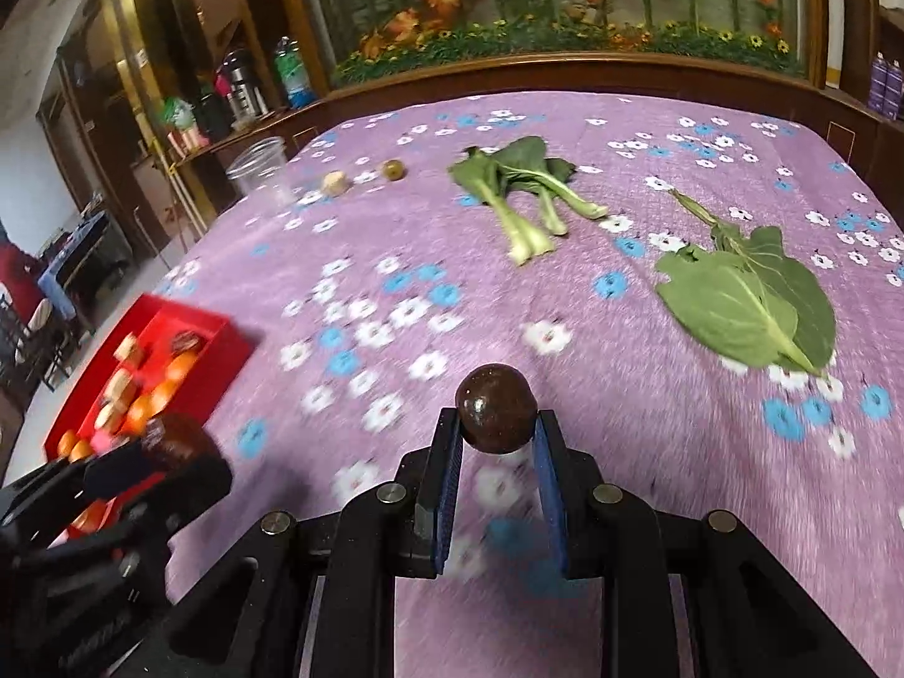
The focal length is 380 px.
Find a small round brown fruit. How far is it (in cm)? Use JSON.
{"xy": [497, 406], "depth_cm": 11.3}
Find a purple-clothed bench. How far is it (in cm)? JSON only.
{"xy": [655, 439], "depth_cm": 15.9}
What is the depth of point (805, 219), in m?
0.25
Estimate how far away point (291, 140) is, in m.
1.26
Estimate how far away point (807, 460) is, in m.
0.13
